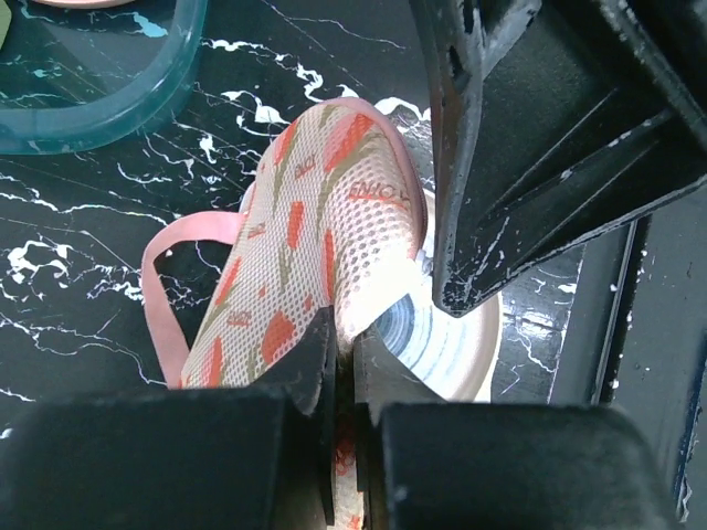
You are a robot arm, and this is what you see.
Euclidean distance the surface at column 129, row 284 to the surface at column 315, row 358 - 9.6 inches
Euclidean distance the surface at column 508, row 359 to the surface at column 114, row 340 - 10.9 inches
Euclidean distance the surface at column 186, row 236 to the surface at column 93, row 435 - 11.4 inches
deeper object, the surface at column 577, row 80 vs the surface at column 114, row 340 - the surface at column 114, row 340
